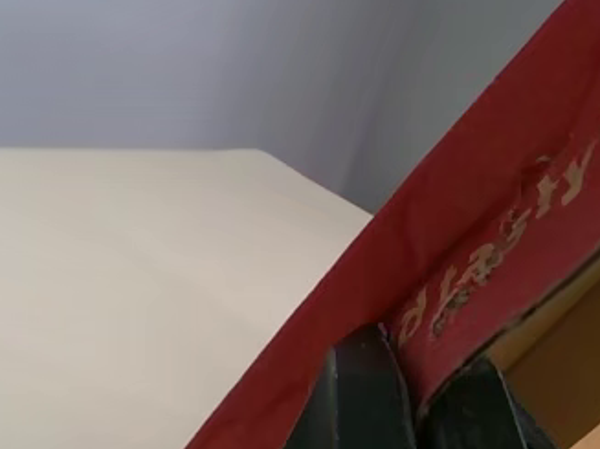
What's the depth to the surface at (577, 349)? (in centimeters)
I'd estimate 20.5cm.
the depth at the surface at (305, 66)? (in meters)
Somewhere near 0.878m.
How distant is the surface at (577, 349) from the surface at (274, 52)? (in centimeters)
Approximately 69.5cm.
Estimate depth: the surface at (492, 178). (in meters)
Looks like 0.087m.
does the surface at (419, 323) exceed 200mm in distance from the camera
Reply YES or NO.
NO.
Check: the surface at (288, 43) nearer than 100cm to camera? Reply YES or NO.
YES.
